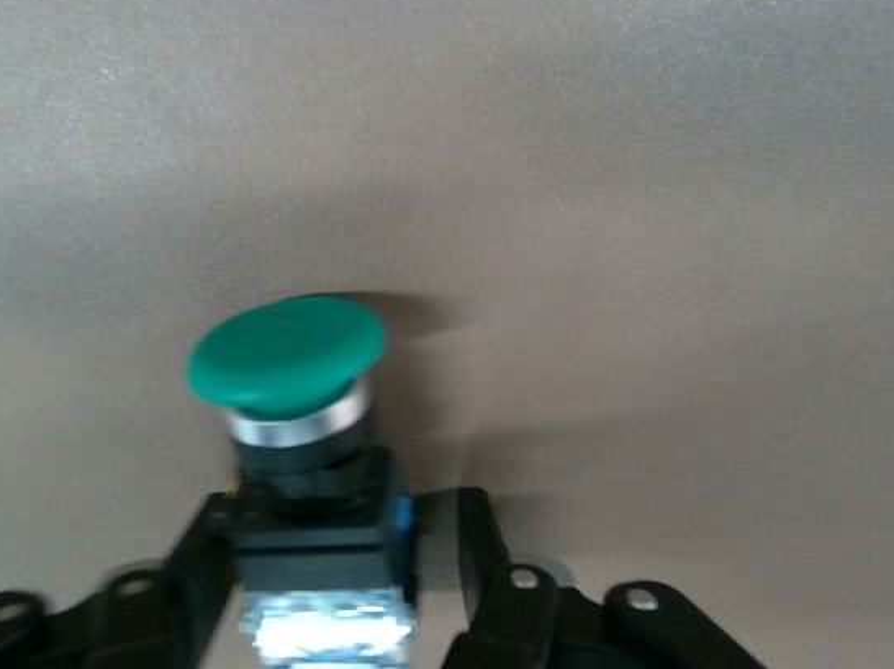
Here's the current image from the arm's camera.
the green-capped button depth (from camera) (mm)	110
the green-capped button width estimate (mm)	37
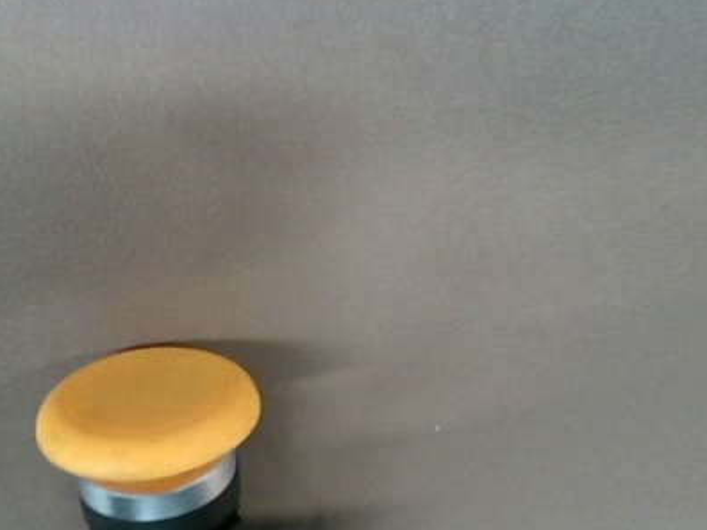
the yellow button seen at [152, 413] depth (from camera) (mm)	118
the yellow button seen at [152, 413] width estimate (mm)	38
